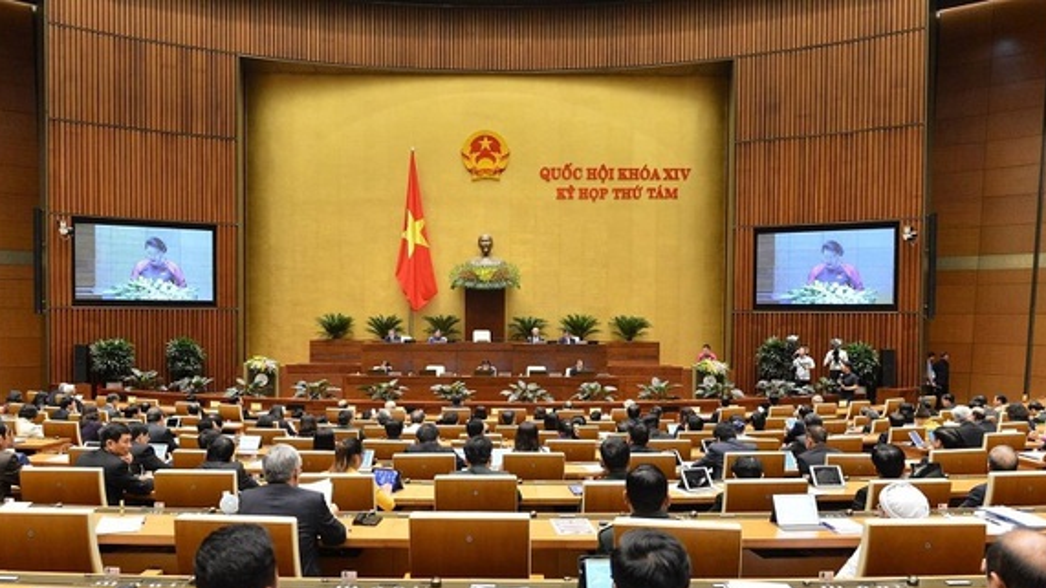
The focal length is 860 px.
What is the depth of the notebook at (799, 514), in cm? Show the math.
Opposite edges: (771, 514), (819, 514)
Real size ≈ 21.9 cm
Size in the image = 819 − 771 = 48 px
Depth = focal length × real size ÷ size in the image = 860 × 21.9 ÷ 48 = 392.4 cm
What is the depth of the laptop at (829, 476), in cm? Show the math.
Opposite edges: (809, 476), (844, 476)
Real size ≈ 20.5 cm
Size in the image = 844 − 809 = 35 px
Depth = focal length × real size ÷ size in the image = 860 × 20.5 ÷ 35 = 503.7 cm
